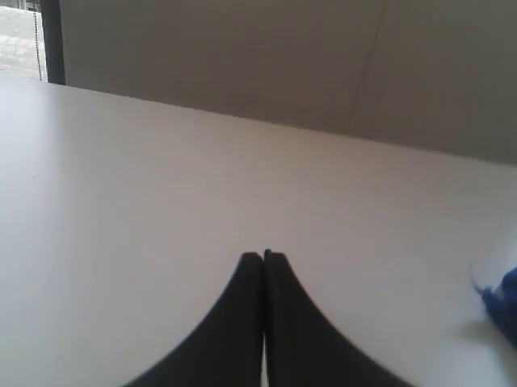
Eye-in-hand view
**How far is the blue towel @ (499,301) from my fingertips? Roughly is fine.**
38 centimeters

